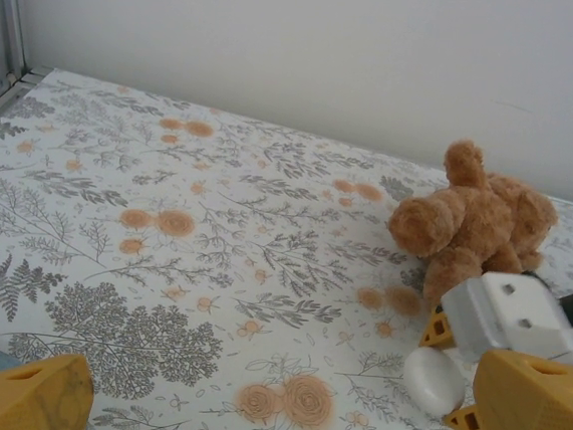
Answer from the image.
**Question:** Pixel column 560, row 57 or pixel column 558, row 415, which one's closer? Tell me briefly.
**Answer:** Pretty sure it's pixel column 558, row 415.

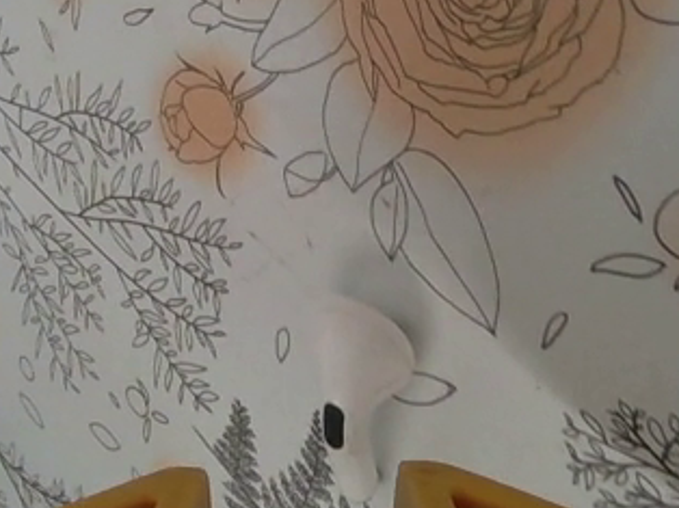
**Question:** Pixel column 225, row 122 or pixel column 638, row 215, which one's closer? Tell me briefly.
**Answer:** Pretty sure it's pixel column 638, row 215.

